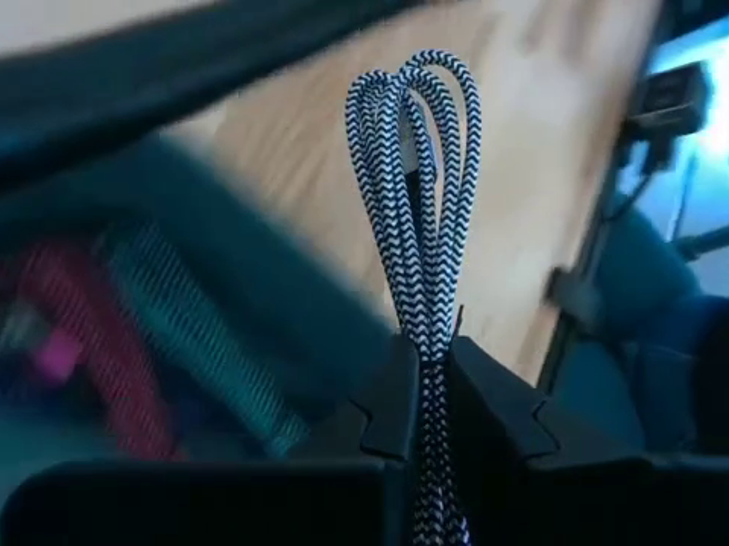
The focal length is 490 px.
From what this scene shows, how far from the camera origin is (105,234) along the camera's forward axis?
18.5cm

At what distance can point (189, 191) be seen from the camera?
203mm

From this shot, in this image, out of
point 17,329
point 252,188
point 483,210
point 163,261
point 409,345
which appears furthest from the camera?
point 483,210

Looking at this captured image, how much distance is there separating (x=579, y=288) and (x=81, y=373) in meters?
0.293

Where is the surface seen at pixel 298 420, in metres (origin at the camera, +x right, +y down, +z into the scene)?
(-0.029, 0.066, 0.221)

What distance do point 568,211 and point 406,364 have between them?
0.293m

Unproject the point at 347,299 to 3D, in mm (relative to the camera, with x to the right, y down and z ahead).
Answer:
(-8, 13, 240)

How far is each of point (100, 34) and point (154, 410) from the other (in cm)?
14.3

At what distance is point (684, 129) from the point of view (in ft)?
1.148

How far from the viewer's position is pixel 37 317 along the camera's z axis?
172mm

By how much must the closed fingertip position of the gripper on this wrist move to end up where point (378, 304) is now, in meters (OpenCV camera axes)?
(-0.008, -0.004, 0.141)

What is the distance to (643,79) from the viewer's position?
0.383 m

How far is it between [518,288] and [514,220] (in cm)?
4.4

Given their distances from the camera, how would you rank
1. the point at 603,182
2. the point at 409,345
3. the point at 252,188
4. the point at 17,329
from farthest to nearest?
1. the point at 603,182
2. the point at 252,188
3. the point at 17,329
4. the point at 409,345

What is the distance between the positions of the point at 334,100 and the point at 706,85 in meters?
0.289

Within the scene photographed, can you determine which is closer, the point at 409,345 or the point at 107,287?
the point at 409,345

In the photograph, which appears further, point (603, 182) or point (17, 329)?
point (603, 182)

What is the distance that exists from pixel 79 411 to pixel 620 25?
0.458 meters

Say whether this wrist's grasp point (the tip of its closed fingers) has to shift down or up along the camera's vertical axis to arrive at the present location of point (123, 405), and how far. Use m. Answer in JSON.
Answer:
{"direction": "down", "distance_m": 0.029}

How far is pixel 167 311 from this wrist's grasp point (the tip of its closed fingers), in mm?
126

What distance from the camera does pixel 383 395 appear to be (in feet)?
0.250

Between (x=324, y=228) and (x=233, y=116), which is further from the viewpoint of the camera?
(x=324, y=228)

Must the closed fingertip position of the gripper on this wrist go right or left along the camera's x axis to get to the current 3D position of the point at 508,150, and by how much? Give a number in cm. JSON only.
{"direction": "right", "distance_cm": 7.7}

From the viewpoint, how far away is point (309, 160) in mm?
233

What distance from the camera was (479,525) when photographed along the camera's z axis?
0.076 metres

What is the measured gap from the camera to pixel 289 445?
21.7 cm

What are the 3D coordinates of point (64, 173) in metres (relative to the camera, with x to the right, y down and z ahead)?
(-0.107, -0.035, 0.179)
